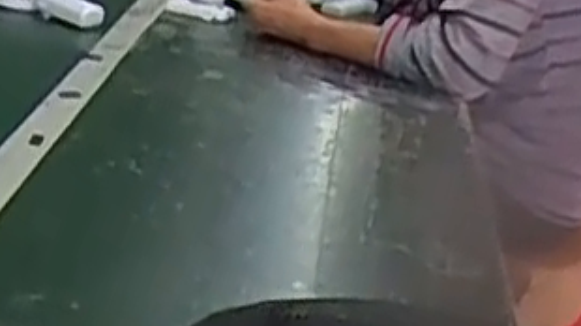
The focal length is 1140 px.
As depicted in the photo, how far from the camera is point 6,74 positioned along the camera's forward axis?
5.155 ft

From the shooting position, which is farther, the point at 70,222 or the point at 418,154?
the point at 418,154

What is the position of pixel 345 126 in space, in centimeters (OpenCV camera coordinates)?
(5.6, -3.7, 116.1)

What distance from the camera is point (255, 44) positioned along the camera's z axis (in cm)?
145.4

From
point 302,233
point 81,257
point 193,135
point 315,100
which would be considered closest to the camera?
point 81,257

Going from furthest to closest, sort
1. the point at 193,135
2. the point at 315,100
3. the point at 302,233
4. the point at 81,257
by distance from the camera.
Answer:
the point at 315,100, the point at 193,135, the point at 302,233, the point at 81,257

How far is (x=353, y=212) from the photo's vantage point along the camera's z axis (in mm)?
951

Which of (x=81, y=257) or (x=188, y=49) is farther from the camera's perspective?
(x=188, y=49)

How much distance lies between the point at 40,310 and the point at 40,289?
31 millimetres

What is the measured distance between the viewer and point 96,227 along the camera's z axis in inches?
34.19

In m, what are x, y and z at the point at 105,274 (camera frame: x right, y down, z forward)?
(-0.127, 0.077, 0.785)

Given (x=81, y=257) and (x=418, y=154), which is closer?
(x=81, y=257)

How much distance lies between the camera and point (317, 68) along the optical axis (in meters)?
1.365

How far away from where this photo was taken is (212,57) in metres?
1.350

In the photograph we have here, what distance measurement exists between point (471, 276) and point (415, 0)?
0.849m

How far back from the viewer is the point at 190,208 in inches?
35.73

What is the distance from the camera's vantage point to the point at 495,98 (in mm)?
1341

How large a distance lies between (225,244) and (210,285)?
0.055 metres

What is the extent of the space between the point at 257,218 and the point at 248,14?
0.628m

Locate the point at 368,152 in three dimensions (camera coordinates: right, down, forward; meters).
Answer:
(0.076, -0.010, 1.117)

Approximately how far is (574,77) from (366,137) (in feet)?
1.363

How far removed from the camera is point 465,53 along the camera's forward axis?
1.312 meters

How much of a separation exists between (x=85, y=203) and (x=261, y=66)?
0.482 m
